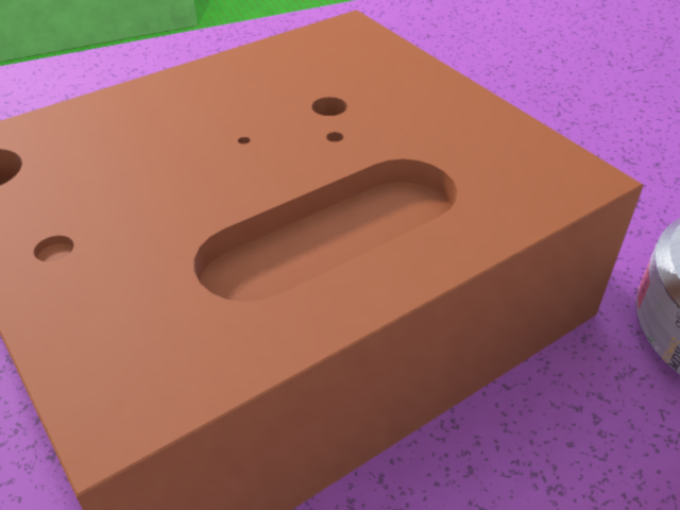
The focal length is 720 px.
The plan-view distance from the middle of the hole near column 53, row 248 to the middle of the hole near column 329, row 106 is 11.9 cm.
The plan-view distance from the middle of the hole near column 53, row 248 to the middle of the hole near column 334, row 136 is 10.7 cm.
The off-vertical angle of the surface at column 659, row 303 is 0 deg.
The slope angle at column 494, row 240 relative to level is 0 deg.
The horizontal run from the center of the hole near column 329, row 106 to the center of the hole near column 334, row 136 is 2.1 cm.
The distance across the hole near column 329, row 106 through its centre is 1.4 cm.
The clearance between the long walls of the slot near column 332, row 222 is 3.5 cm.
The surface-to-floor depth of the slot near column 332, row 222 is 1.0 cm.
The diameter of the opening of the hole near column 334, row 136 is 0.7 cm.
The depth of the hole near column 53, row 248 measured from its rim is 0.3 cm.
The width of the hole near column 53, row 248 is 1.2 cm.
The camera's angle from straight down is 47 deg.
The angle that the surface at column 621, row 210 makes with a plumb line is 0 deg.
